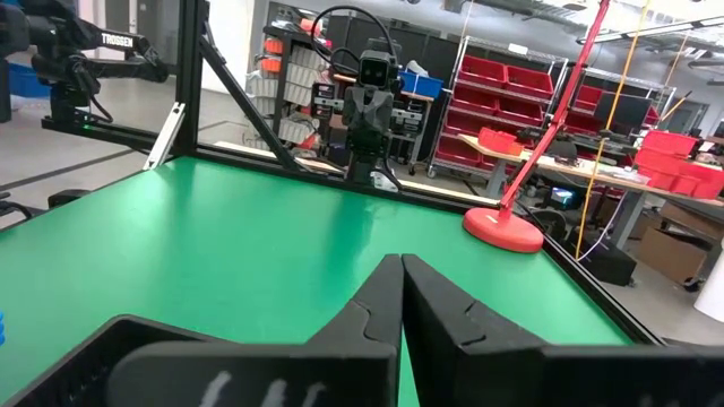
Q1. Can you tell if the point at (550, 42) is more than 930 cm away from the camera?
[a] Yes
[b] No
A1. [b]

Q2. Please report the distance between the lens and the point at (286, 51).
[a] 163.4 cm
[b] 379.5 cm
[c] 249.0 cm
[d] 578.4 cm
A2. [c]

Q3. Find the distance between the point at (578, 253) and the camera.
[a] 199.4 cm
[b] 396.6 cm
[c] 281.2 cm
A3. [c]

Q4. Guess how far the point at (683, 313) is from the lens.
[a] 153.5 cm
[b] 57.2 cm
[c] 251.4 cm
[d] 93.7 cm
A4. [c]

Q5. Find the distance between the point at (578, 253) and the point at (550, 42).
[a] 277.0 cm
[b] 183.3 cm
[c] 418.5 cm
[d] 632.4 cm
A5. [a]

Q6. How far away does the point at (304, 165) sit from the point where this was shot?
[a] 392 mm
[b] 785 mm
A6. [b]

